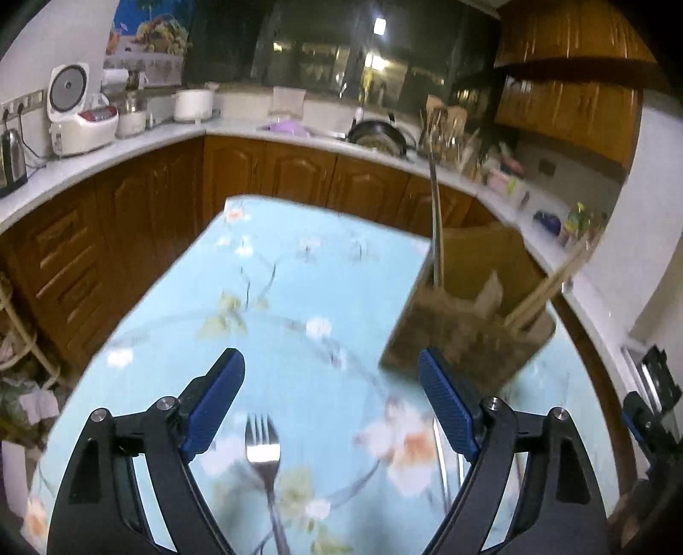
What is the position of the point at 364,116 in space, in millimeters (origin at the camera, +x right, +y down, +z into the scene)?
(226, -1025, 1406)

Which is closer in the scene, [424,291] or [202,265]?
[424,291]

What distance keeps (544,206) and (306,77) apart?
69.97 inches

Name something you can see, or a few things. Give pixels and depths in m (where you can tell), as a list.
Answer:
- metal handle (435, 222)
- flowered blue counter (299, 277): 0.371 m
- metal fork (264, 453): 0.180 m

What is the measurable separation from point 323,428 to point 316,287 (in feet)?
0.64

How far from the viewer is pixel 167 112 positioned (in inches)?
47.10

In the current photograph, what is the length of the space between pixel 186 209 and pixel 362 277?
1.19 meters

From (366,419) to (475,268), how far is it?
0.19m

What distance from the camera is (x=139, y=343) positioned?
222mm

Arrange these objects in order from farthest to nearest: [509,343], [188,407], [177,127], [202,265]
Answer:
[177,127] > [202,265] > [509,343] > [188,407]

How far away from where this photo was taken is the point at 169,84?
1.27 metres

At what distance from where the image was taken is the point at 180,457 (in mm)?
49

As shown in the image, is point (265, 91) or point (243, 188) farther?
point (265, 91)

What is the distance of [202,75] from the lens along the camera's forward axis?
140.3 cm

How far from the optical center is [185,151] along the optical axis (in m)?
1.02

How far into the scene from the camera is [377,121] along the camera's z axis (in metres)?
1.15

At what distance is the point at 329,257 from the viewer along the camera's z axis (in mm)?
429

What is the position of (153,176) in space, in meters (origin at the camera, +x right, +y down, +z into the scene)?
(-0.730, -0.434, 0.859)
